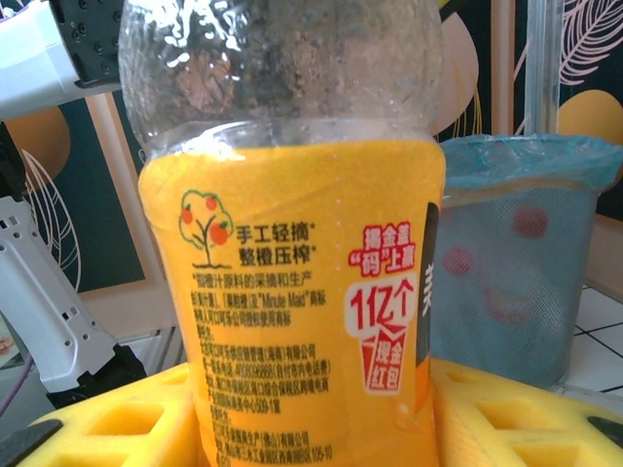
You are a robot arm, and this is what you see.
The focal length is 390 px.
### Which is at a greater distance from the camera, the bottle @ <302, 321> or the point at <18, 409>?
The point at <18, 409>.

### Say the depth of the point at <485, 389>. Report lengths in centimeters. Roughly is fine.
About 7 cm.

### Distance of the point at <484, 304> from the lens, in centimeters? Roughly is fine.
About 40 cm.

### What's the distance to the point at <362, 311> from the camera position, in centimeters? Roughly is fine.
About 6 cm.

